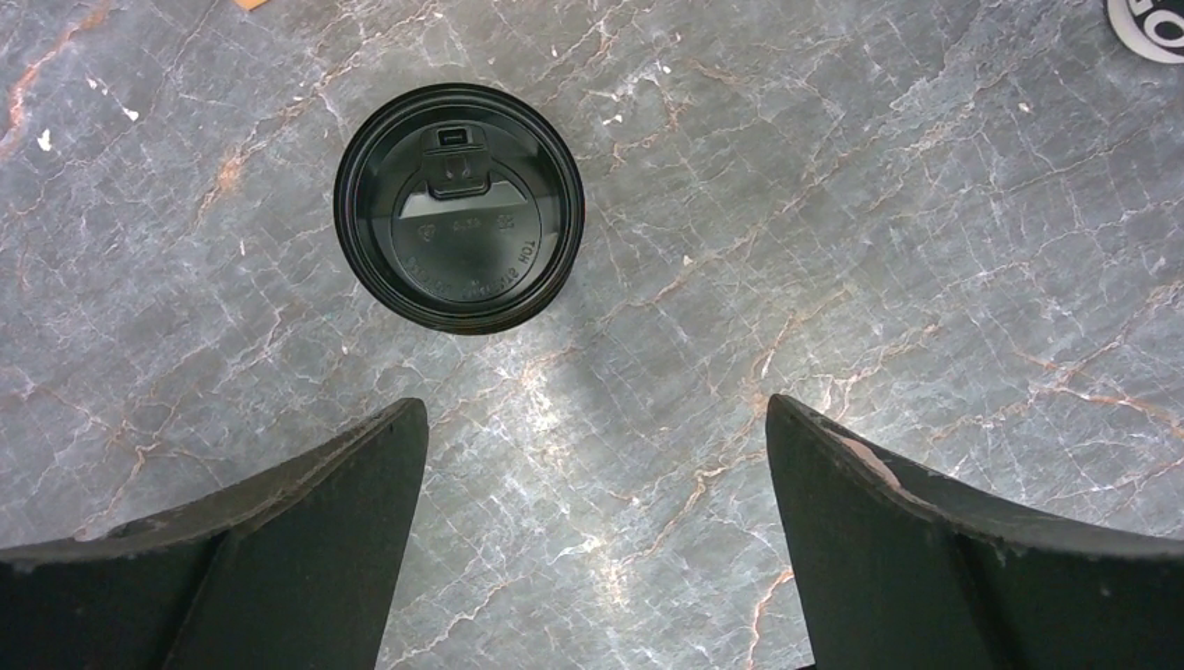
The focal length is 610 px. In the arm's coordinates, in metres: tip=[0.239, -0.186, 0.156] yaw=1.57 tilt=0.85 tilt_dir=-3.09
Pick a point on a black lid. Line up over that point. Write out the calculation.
Black lid: at (458, 196)
Where the gripper would land: (614, 364)
Error right in the image ≈ -0.058 m
Error up in the image ≈ 0.072 m
Image right, in the arm's axes = (cos(yaw), sin(yaw)) = (cos(1.57), sin(1.57)) = (0.001, 1.000)
Image up, in the arm's axes = (-sin(yaw), cos(yaw)) = (-1.000, 0.001)
Move = error right × image right + error up × image up = -0.058 × (0.001, 1.000) + 0.072 × (-1.000, 0.001) = (-0.072, -0.058) m
New position = tip + move = (0.239, -0.186) + (-0.072, -0.058) = (0.167, -0.244) m
Length of the move = √((-0.072)² + (-0.058)²) = 0.092 m
Lined up before the move (within 0.02 m)? 0.092 ≥ 0.02, so no
